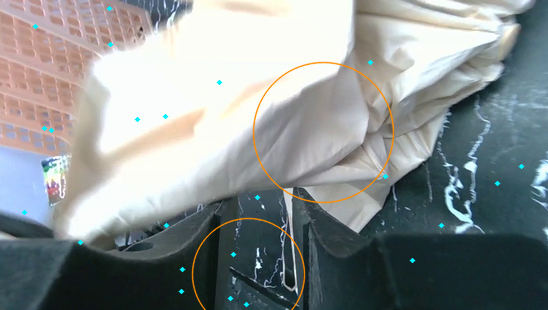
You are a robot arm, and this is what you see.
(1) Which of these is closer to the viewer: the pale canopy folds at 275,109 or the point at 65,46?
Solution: The pale canopy folds at 275,109.
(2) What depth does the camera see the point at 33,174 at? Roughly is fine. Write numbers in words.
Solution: Sixty-three centimetres.
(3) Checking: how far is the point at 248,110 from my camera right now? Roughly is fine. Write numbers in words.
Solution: Twelve centimetres.
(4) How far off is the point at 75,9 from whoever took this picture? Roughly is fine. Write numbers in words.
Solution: Forty-five centimetres.
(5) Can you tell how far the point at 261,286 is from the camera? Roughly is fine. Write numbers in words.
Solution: Thirty-six centimetres.
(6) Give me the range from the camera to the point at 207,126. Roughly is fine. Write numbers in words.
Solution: Twelve centimetres.
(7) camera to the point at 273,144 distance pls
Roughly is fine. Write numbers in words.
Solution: Thirteen centimetres.
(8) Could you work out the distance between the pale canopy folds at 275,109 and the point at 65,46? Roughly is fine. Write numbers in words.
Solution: Fifty-two centimetres.
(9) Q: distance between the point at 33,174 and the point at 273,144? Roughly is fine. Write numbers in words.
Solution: Seventy-two centimetres.
